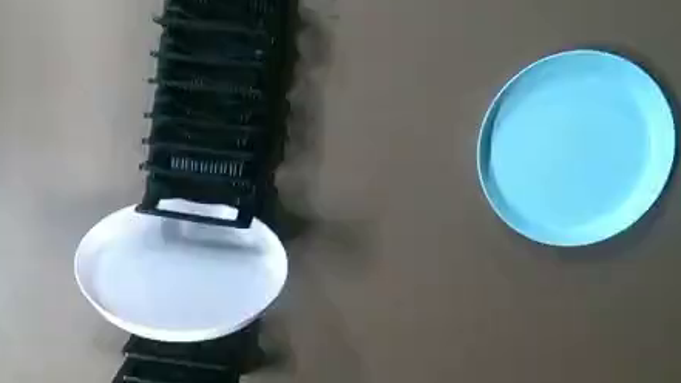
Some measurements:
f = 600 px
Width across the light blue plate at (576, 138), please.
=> 186 mm
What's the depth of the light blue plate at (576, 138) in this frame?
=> 580 mm
